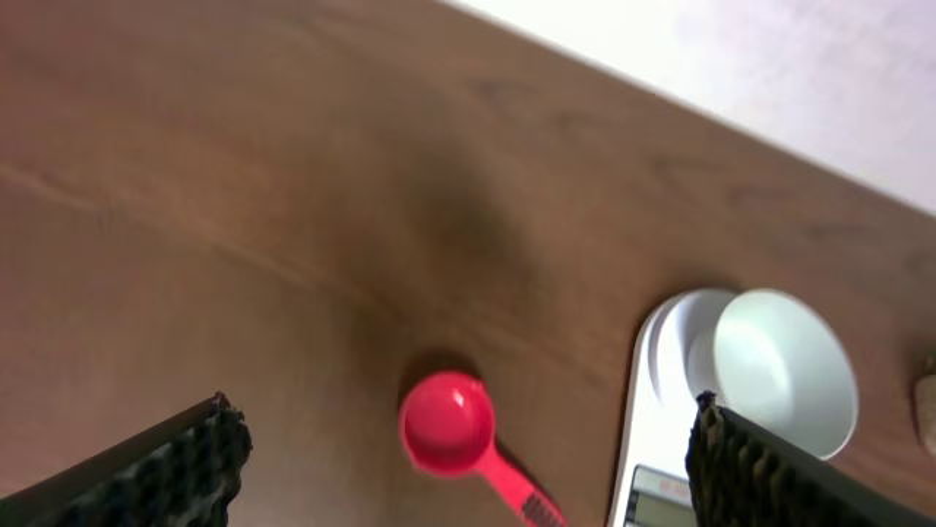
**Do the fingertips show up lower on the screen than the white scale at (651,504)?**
nope

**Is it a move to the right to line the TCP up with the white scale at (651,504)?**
yep

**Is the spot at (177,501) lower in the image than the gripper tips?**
yep

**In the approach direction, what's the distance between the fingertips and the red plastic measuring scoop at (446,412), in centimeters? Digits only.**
18.5

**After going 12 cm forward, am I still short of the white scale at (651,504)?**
yep

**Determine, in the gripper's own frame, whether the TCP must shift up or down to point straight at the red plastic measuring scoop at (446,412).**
down

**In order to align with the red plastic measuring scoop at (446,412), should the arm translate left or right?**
left

